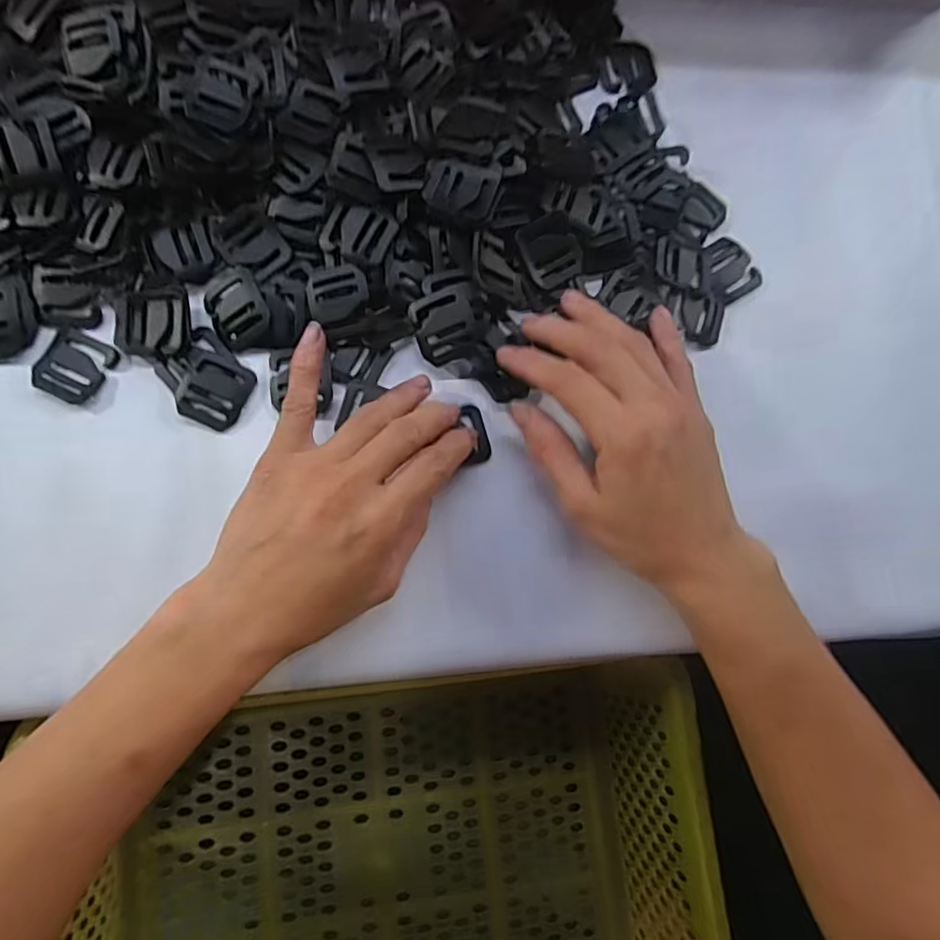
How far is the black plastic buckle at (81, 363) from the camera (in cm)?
28.9
